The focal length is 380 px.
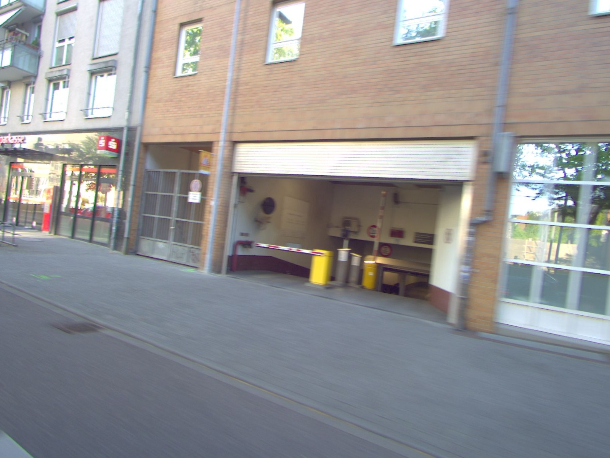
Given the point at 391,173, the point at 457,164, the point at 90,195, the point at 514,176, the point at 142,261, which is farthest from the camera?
the point at 90,195

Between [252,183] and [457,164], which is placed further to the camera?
[252,183]

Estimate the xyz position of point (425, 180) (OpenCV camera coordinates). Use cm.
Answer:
(275, -107, 860)

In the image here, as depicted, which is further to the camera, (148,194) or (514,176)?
(148,194)

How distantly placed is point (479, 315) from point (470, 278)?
2.41ft

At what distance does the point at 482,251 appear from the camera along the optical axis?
7.68 meters

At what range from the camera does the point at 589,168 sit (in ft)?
23.2

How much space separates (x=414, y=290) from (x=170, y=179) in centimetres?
3092

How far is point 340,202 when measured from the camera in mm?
18059

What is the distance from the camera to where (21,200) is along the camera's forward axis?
18.2 metres

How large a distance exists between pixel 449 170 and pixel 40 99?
60.1 feet

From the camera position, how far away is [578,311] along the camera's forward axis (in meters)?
6.95

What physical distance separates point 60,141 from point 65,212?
303 centimetres

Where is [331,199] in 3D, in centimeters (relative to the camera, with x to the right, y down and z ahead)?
(127, -137, 1813)

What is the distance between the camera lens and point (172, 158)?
48.5 ft

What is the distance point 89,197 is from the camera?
15793mm

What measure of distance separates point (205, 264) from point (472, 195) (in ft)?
25.5

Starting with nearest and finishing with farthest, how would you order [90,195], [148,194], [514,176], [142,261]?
[514,176]
[142,261]
[148,194]
[90,195]

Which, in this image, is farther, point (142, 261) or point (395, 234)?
point (395, 234)

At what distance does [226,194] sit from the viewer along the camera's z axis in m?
11.4

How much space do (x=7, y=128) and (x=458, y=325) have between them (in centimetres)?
2222

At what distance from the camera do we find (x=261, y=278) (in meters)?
11.4

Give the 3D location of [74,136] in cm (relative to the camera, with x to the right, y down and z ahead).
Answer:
(-950, -364, 1578)
